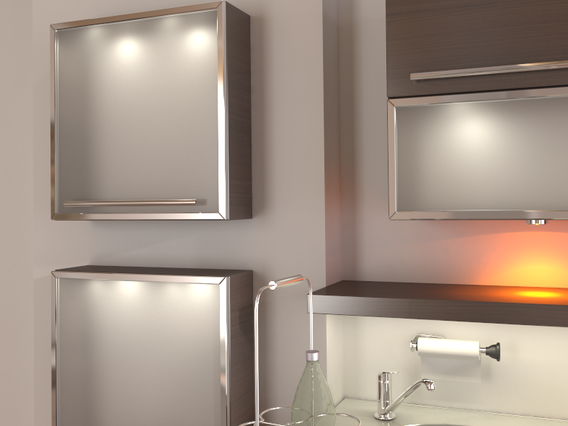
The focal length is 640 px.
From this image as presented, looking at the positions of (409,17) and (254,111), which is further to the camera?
(254,111)

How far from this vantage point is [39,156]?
2.19 metres

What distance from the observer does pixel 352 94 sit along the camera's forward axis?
6.27 feet

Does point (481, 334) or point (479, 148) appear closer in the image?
point (479, 148)

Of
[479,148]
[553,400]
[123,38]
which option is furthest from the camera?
[123,38]

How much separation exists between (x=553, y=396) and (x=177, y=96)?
4.30 feet

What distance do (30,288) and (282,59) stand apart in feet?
4.31

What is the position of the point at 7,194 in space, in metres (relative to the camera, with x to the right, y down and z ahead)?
(-1.04, -0.07, 2.45)

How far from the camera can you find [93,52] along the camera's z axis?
1899 mm

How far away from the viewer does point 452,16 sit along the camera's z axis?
1.48m

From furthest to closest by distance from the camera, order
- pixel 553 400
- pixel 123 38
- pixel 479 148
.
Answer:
pixel 123 38
pixel 553 400
pixel 479 148

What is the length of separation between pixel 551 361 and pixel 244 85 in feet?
3.74

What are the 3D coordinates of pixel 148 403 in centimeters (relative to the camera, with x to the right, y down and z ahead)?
(-38, 54, 184)

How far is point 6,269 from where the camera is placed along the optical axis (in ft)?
8.05

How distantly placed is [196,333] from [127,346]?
9.1 inches

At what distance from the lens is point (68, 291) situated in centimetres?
195

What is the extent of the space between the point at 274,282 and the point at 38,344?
1379mm

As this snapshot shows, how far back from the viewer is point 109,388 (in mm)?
1896

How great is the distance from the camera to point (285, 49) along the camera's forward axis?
1.83m

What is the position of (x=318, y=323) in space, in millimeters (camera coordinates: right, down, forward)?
(97, 310, 1808)

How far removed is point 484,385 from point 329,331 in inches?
18.0

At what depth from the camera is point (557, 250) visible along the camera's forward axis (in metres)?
1.70
